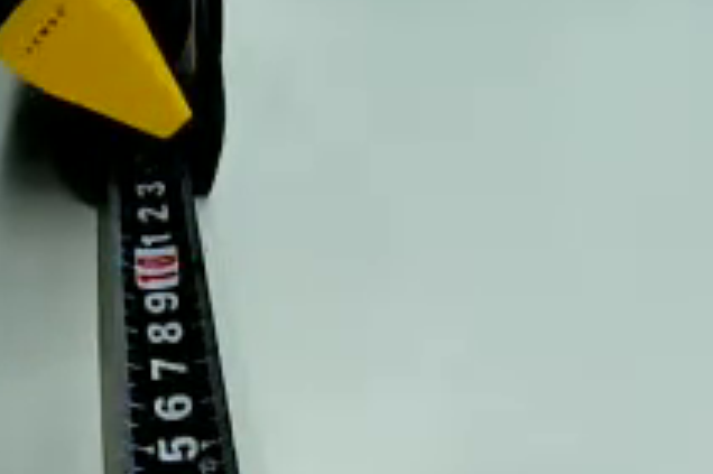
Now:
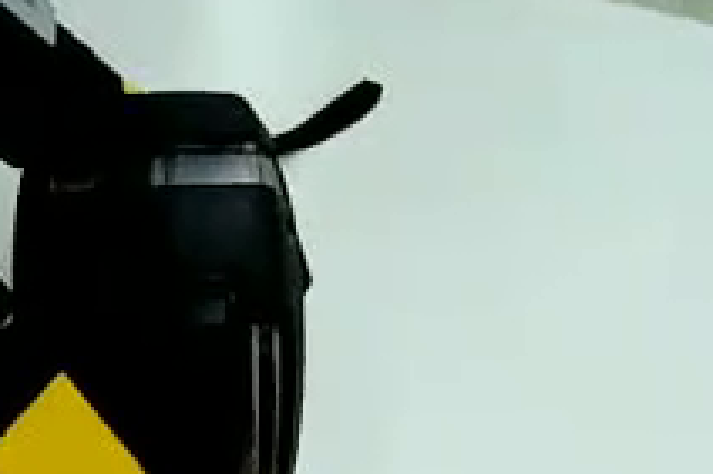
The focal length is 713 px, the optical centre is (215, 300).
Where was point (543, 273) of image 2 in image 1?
[442, 36]
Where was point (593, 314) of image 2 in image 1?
[482, 61]
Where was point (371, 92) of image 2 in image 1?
out of view
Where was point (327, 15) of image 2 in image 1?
out of view
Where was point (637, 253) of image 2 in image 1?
[529, 32]
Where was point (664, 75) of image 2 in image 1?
out of view
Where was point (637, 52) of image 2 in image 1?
out of view
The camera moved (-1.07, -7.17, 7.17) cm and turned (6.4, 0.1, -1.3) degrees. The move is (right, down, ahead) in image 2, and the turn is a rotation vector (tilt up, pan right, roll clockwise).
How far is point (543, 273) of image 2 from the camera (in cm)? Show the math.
In image 1: (442, 36)
Lens distortion: too large to triangulate
Depth by eye ≈ 22.5 cm
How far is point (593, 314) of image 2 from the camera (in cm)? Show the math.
In image 1: (482, 61)
Lens distortion: too large to triangulate
Depth by eye ≈ 21.2 cm
